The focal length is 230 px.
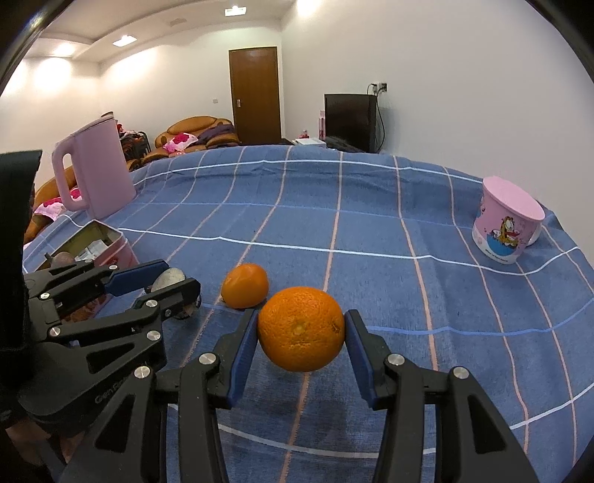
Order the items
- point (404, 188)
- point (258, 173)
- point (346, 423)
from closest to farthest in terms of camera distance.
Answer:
point (346, 423) < point (404, 188) < point (258, 173)

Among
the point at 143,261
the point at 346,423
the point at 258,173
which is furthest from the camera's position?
the point at 258,173

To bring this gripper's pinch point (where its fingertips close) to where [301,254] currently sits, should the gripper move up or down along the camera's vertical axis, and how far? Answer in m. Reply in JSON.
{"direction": "up", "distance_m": 0.038}

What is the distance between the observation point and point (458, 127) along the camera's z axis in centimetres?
77.1

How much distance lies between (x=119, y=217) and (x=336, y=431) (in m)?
0.476

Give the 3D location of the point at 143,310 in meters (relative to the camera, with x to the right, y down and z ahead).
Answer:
(-0.082, 0.029, 0.097)

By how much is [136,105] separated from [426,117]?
173.70 inches

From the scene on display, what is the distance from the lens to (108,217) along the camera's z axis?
34.4 centimetres

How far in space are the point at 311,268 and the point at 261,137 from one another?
434.0cm

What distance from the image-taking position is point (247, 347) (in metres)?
0.092

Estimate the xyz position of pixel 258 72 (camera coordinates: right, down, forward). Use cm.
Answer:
(-74.9, -328.5, 307.0)

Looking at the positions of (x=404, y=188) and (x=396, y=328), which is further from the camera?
(x=404, y=188)

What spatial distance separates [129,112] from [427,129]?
451.4 cm

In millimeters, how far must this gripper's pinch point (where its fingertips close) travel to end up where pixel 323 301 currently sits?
26

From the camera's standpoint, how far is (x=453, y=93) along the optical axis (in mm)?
703

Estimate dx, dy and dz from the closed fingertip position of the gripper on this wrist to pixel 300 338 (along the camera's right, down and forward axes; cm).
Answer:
(-0.1, 0.1, -3.0)

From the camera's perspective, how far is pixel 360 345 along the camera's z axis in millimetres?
85

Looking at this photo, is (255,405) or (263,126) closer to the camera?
(255,405)

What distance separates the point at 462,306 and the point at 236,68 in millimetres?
4504

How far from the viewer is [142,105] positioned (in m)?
2.644

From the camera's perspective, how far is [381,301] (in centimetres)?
17.8

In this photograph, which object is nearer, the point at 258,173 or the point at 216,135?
the point at 258,173

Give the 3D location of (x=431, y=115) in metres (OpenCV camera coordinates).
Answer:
(0.711, -0.756, 0.907)

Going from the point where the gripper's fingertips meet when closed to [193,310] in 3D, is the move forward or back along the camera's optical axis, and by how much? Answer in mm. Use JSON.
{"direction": "forward", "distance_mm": 31}

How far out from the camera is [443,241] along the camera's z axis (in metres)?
0.244

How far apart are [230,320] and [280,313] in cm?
8.3

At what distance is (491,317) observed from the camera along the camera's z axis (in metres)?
0.151
